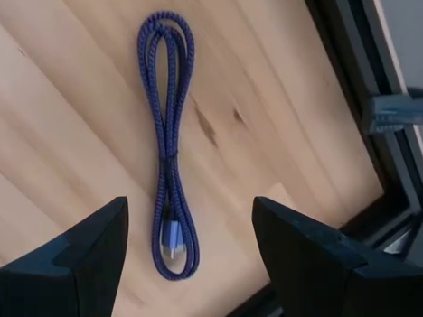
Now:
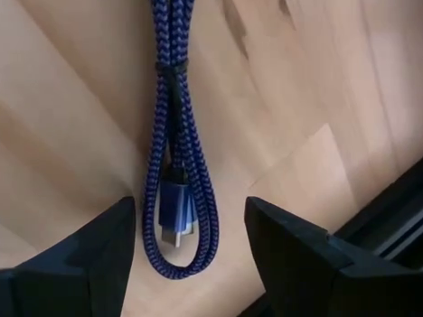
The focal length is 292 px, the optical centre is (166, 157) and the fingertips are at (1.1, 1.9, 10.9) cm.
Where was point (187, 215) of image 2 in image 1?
[178, 239]
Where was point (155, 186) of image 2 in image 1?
[159, 221]
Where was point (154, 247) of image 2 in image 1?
[158, 258]
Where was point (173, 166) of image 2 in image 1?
[170, 210]
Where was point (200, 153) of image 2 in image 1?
[184, 203]
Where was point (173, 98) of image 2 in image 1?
[166, 173]
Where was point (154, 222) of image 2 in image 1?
[159, 243]
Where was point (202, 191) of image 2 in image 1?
[187, 225]
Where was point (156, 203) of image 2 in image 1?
[160, 231]
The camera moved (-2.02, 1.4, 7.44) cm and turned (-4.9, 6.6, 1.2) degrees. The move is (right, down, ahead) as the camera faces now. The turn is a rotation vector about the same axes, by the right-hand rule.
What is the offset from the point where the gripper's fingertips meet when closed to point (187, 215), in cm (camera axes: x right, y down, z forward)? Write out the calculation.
In image 1: (178, 239)
Lens distortion: small
Without the rotation = (178, 239) rotated by (4.9, -6.6, -1.2) degrees = (146, 213)
Shift in x = 146 - 187 = -41 px
Pixels from centre = 146 - 166 = -20 px
Depth = (focal length × move right - pixels from centre × move ahead) / shift = (292 × (-2.02) - (-20) × 7.44) / (-41) = (-589.84 - (-148.8)) / (-41) = -441.04 / (-41) = 10.8 cm
Right of the camera = (x - centre x) × depth / focal length = (187 - 166) × 10.8 / 292 = 0.8 cm
Down from the camera = (y - centre y) × depth / focal length = (215 - 157) × 10.8 / 292 = 2.1 cm
Offset = (right, down, depth) - fingertips = (0.8, 2.1, 10.8) - (1.1, 1.9, 10.9) = (-0.3, 0.2, -0.1) cm
Would the fingertips close on that exact spot? yes
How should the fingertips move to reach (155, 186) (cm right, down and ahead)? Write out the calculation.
In image 1: (159, 221)
Lens distortion: small
Without the rotation = (159, 221) rotated by (4.9, -6.6, -1.2) degrees = (127, 196)
Shift in x = 127 - 155 = -28 px
Pixels from centre = 127 - 166 = -39 px
Depth = (focal length × move right - pixels from centre × move ahead) / shift = (292 × (-2.02) - (-39) × 7.44) / (-28) = (-589.84 - (-290.16)) / (-28) = -299.68 / (-28) = 10.7 cm
Right of the camera = (x - centre x) × depth / focal length = (155 - 166) × 10.7 / 292 = -0.4 cm
Down from the camera = (y - centre y) × depth / focal length = (186 - 157) × 10.7 / 292 = 1.1 cm
Offset = (right, down, depth) - fingertips = (-0.4, 1.1, 10.7) - (1.1, 1.9, 10.9) = (-1.5, -0.8, -0.2) cm
Would the fingertips close on that exact spot? yes
